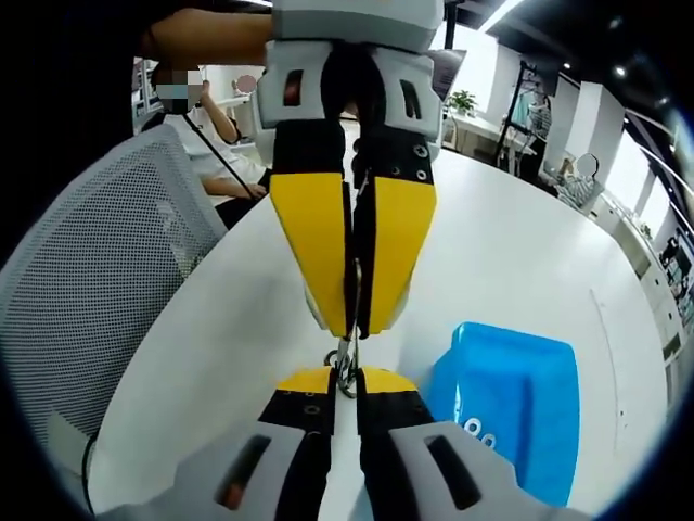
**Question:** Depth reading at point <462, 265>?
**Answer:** 23.8 cm

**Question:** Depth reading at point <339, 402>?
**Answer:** 13.6 cm

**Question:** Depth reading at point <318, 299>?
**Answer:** 6.2 cm

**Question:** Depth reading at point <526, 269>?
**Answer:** 24.4 cm

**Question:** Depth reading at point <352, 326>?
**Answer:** 6.7 cm

